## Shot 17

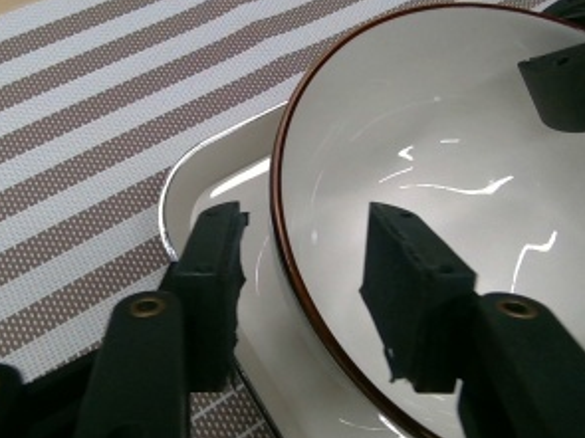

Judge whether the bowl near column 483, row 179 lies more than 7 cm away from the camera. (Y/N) Y
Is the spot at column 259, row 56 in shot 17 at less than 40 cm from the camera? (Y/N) Y
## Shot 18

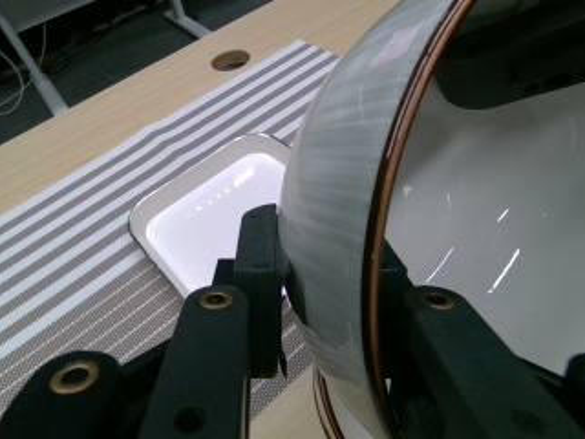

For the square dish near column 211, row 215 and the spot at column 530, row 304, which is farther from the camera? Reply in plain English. Comparing how far the square dish near column 211, row 215 and the spot at column 530, row 304 are from the camera, the farther is the square dish near column 211, row 215.
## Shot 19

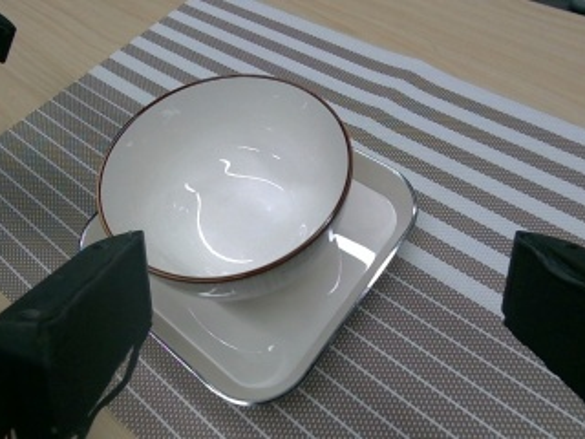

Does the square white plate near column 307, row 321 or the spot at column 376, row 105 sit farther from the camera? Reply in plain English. Of the square white plate near column 307, row 321 and the spot at column 376, row 105, the one with the larger depth is the spot at column 376, row 105.
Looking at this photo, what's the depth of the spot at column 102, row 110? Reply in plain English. The depth of the spot at column 102, row 110 is 30.2 cm.
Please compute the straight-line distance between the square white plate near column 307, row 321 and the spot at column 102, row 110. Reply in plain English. The direct distance between the square white plate near column 307, row 321 and the spot at column 102, row 110 works out to 22.6 cm.
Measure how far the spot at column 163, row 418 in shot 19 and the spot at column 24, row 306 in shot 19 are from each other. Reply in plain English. Going straight from the spot at column 163, row 418 in shot 19 to the spot at column 24, row 306 in shot 19 covers 15.5 cm.
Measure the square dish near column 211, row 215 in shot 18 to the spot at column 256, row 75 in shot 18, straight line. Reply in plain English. Measured in 3D, the distance from the square dish near column 211, row 215 in shot 18 to the spot at column 256, row 75 in shot 18 is 21.2 cm.
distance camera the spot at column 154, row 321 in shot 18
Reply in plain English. Looking through the camera, the spot at column 154, row 321 in shot 18 is about 27.7 cm away.
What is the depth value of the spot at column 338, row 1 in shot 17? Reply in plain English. The camera's distance to the spot at column 338, row 1 in shot 17 comes out to 20.9 cm.
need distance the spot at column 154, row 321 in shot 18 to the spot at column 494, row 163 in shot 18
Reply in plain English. The estimated distance from the spot at column 494, row 163 in shot 18 to the spot at column 154, row 321 in shot 18 is 23.4 cm.
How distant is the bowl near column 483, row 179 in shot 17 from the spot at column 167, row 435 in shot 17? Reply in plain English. The 3D distance between the spot at column 167, row 435 in shot 17 and the bowl near column 483, row 179 in shot 17 comes to 14.8 cm.
